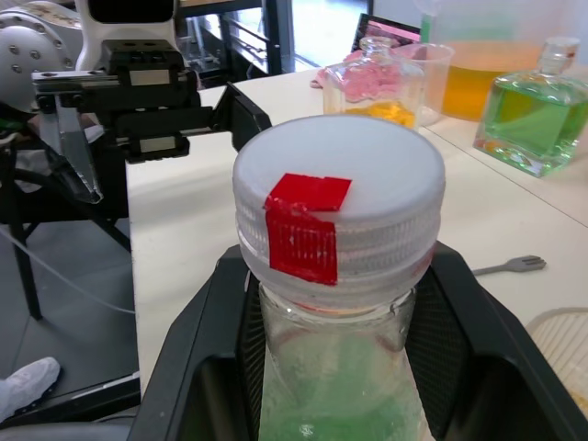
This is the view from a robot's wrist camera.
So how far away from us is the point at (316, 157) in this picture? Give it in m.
0.063 metres

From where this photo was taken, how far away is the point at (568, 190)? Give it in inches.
14.6 inches

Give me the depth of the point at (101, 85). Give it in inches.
6.5 inches

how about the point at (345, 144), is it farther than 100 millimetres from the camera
No

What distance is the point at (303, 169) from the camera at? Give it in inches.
2.4 inches

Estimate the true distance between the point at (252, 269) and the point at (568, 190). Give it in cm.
42.5 centimetres

